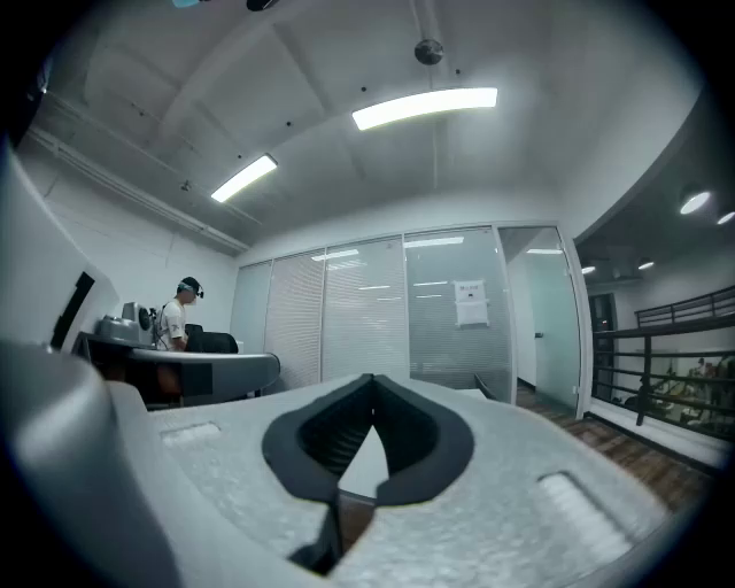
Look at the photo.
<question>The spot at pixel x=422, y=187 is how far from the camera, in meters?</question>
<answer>Its depth is about 1.835 meters.</answer>
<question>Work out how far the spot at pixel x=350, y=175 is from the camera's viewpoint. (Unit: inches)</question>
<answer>Its depth is about 83.0 inches.</answer>
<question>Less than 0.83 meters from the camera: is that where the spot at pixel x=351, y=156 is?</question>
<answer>No</answer>
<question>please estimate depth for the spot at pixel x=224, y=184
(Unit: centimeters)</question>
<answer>Maybe 138.9 centimeters.</answer>
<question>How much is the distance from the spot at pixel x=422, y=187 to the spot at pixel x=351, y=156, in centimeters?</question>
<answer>It's about 96.7 centimeters.</answer>
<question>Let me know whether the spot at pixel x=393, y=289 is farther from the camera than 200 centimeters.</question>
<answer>No</answer>
